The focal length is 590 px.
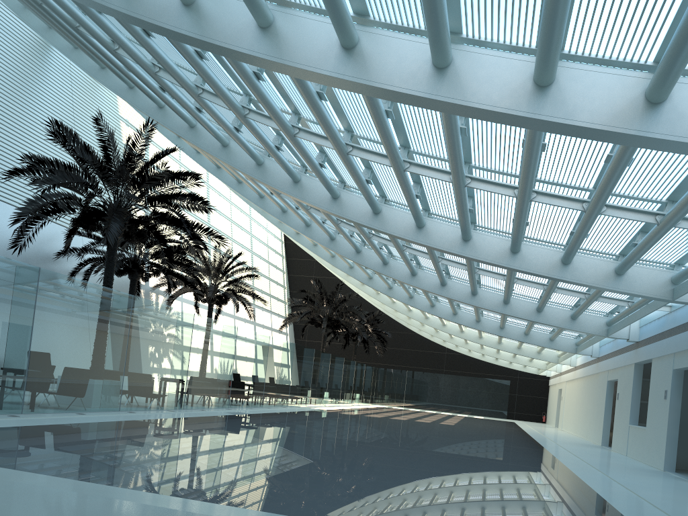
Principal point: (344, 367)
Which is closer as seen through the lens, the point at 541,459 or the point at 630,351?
the point at 541,459

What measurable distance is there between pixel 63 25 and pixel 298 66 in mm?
8158

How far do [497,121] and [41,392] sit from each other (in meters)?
9.22

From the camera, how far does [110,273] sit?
14078 mm

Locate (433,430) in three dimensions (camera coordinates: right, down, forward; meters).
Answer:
(3.00, 2.12, 19.58)

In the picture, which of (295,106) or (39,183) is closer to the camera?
(295,106)

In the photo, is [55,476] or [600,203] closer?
[55,476]

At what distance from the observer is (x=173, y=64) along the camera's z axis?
9013 millimetres

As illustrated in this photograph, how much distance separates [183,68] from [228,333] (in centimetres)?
915

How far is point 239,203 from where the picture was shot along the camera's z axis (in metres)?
37.5

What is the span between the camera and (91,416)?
11512mm

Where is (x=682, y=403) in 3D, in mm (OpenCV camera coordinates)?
(8006, 863, 13862)

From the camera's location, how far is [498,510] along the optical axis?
20.9 feet

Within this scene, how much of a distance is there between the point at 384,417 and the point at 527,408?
1917cm

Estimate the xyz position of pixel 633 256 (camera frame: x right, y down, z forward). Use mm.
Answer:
(4719, -1791, 9535)

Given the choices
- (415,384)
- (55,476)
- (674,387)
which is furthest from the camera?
(415,384)

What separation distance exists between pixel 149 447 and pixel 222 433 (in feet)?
9.81

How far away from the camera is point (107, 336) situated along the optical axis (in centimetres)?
1250

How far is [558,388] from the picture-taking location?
34.5 m

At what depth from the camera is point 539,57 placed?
4923 millimetres

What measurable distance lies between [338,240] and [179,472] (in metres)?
13.1

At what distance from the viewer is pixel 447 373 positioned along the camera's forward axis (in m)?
42.0

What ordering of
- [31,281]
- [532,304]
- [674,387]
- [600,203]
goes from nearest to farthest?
[600,203], [31,281], [674,387], [532,304]
